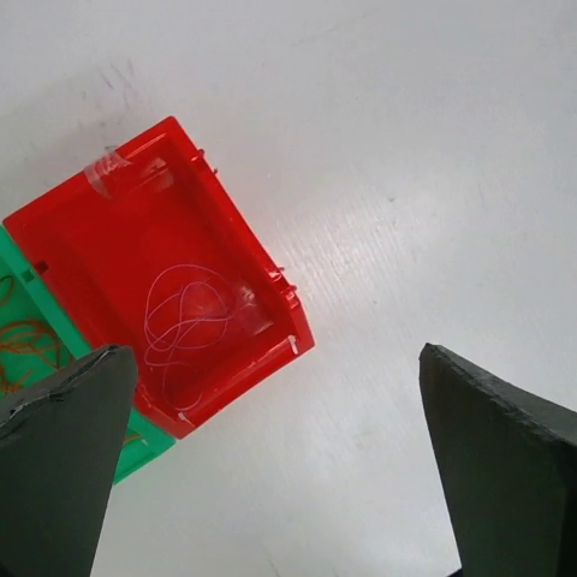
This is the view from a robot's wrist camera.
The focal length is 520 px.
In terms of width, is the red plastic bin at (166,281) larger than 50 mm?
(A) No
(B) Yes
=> (B) Yes
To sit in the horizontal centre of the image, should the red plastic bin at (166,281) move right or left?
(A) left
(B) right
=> (B) right
